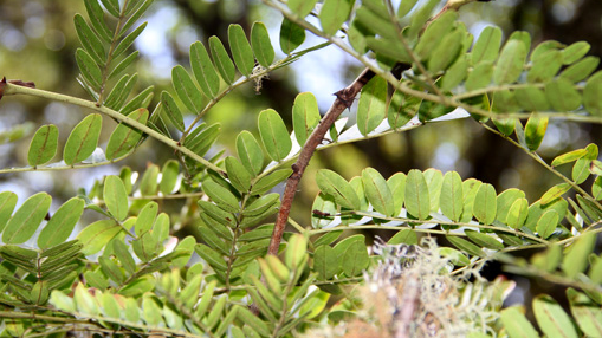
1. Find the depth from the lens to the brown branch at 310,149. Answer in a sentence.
I'd estimate 265 millimeters.
